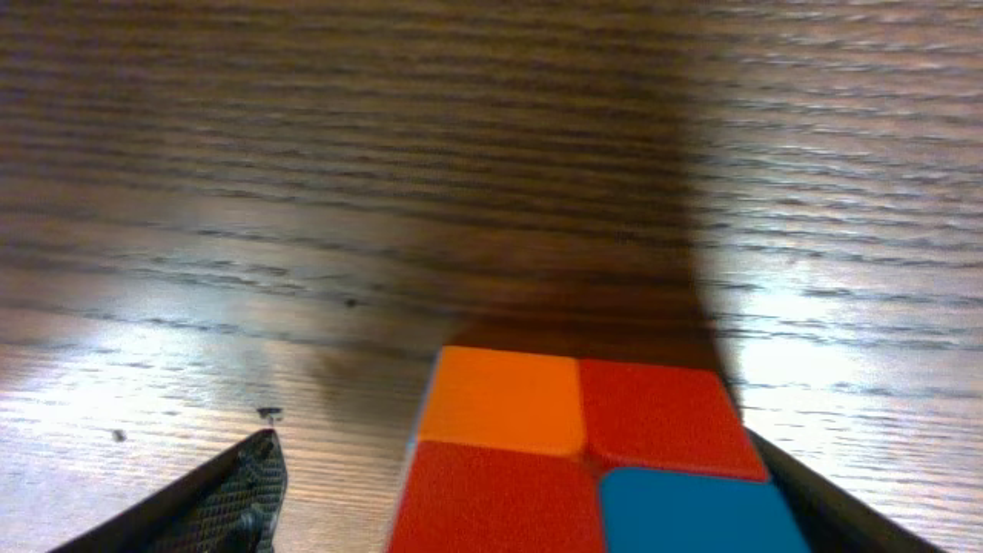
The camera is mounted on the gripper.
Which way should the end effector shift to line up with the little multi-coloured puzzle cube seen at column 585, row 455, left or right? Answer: Right.
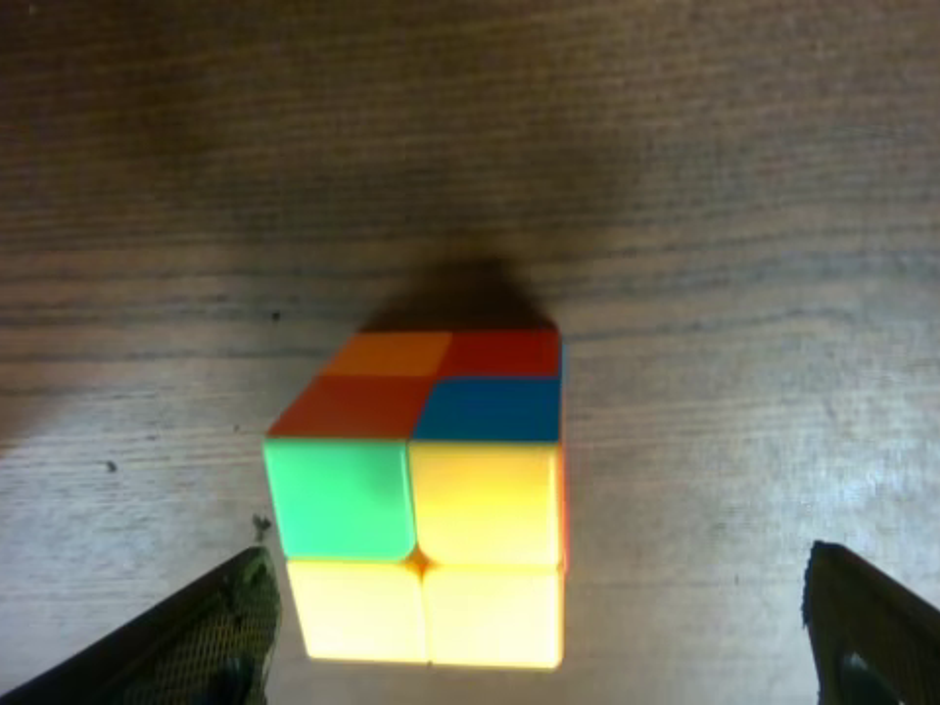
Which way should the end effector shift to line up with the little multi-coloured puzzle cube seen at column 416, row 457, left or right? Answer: Left.
